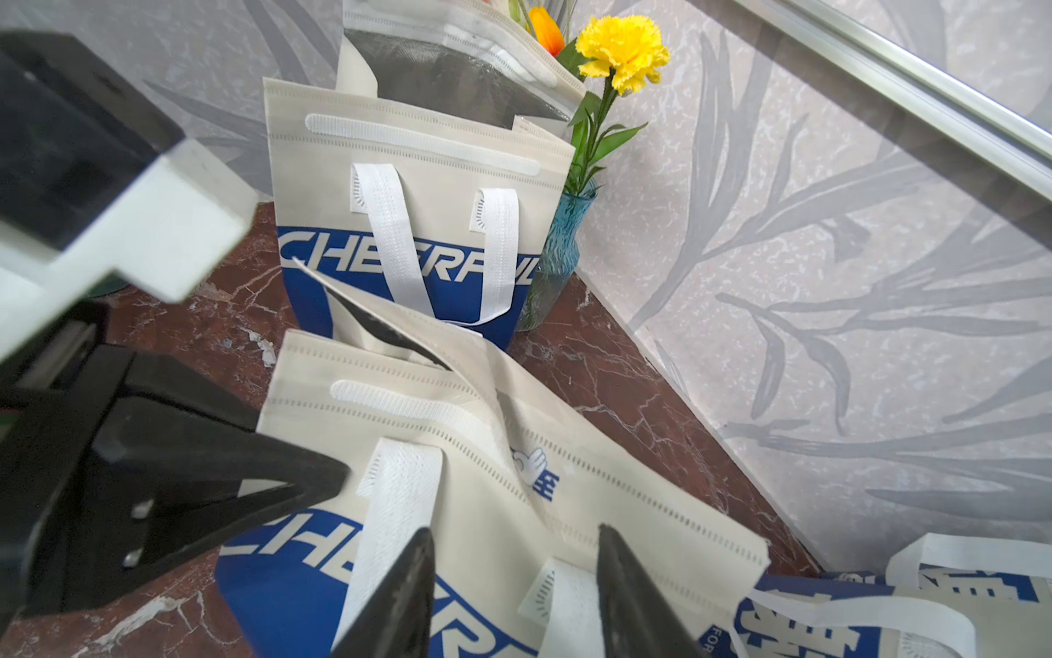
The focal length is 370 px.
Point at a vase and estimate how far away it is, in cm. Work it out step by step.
Position in the image: (560, 254)
Edges: (533, 329), (582, 194)
Apparent size = √((582 - 533)² + (329 - 194)²) = 144 px
Physical size ≈ 18.1 cm
Distance = focal length · physical size / apparent size = 370 · 18.1 / 144 = 46.5 cm
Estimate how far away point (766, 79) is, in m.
0.423
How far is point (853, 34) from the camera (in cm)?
33.7
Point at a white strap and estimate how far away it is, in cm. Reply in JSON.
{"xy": [403, 485], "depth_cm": 15.4}
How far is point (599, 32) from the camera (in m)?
0.289
